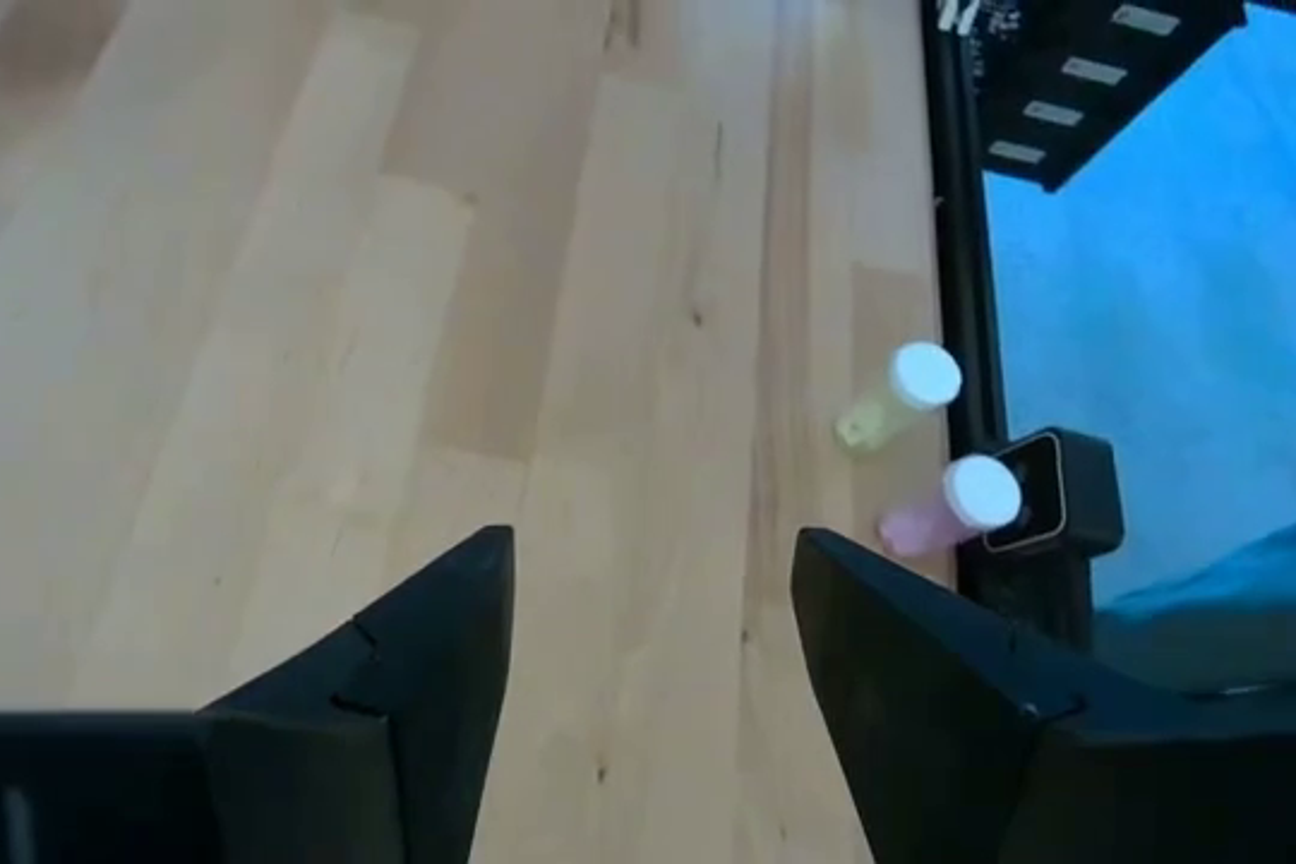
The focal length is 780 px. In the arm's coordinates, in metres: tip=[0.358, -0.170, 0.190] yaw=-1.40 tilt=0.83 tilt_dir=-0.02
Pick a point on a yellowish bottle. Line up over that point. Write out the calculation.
Yellowish bottle: pixel (915, 392)
Spot straight below the gripper: (507, 729)
Error right in the image ≈ 0.141 m
Error up in the image ≈ 0.114 m
Image right, in the arm's axes = (cos(yaw), sin(yaw)) = (cos(-1.40), sin(-1.40)) = (0.170, -0.985)
Image up, in the arm's axes = (-sin(yaw), cos(yaw)) = (0.985, 0.170)
Move = error right · image right + error up · image up = 0.141 · (0.170, -0.985) + 0.114 · (0.985, 0.170) = (0.136, -0.120) m
New position = tip + move = (0.358, -0.170) + (0.136, -0.120) = (0.494, -0.290) m
Distance to move = √(0.136² + (-0.120)²) = 0.181 m
Already lined up (within 0.02 m)? 0.181 ≥ 0.02, so no
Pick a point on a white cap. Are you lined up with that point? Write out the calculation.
White cap: pixel (985, 495)
Spot straight below the gripper: (507, 729)
Error right in the image ≈ 0.162 m
Error up in the image ≈ 0.075 m
Image right, in the arm's axes = (cos(yaw), sin(yaw)) = (cos(-1.40), sin(-1.40)) = (0.170, -0.985)
Image up, in the arm's axes = (-sin(yaw), cos(yaw)) = (0.985, 0.170)
Move = error right · image right + error up · image up = 0.162 · (0.170, -0.985) + 0.075 · (0.985, 0.170) = (0.101, -0.147) m
New position = tip + move = (0.358, -0.170) + (0.101, -0.147) = (0.459, -0.317) m
Distance to move = √(0.101² + (-0.147)²) = 0.178 m
Lined up (within 0.02 m)? 0.178 ≥ 0.02, so no
